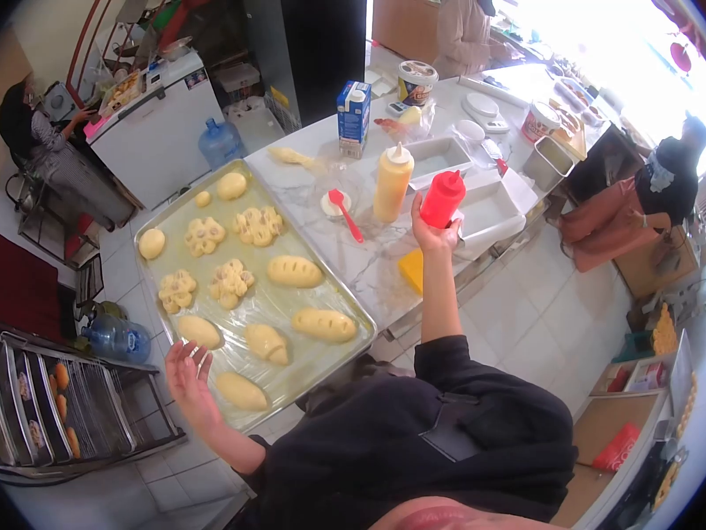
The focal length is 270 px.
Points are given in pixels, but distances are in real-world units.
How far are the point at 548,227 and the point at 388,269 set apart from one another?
158.4 centimetres

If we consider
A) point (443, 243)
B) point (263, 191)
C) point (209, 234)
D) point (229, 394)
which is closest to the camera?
point (443, 243)

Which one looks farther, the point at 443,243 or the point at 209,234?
the point at 209,234

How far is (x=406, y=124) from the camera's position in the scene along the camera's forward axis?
68.2cm

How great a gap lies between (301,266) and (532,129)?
35.18 inches

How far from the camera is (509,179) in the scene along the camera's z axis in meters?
0.570

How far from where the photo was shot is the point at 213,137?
123.2 centimetres

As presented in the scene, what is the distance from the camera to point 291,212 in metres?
0.615

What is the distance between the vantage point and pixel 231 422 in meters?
0.454

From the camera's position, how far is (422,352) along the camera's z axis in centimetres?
41.9

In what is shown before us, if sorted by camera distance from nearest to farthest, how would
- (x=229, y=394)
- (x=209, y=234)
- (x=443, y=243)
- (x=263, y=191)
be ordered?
(x=443, y=243) → (x=229, y=394) → (x=209, y=234) → (x=263, y=191)

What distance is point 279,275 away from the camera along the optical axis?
0.540 m

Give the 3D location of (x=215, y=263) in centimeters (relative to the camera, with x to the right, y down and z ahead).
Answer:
(-32.2, -0.3, 58.1)

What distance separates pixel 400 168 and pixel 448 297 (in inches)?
9.34

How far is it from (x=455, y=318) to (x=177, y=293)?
1.876ft

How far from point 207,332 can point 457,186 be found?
562 millimetres

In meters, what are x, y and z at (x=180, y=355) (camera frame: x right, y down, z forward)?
(-0.232, 0.124, 0.298)

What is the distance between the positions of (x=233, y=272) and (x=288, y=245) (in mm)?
137

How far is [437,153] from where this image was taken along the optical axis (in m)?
0.670

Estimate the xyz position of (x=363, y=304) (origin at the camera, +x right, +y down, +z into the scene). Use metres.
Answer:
(0.022, 0.082, 0.560)

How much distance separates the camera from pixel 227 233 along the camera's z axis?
59.6 centimetres

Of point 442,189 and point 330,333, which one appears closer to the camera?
point 442,189

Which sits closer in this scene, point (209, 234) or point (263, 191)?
point (209, 234)
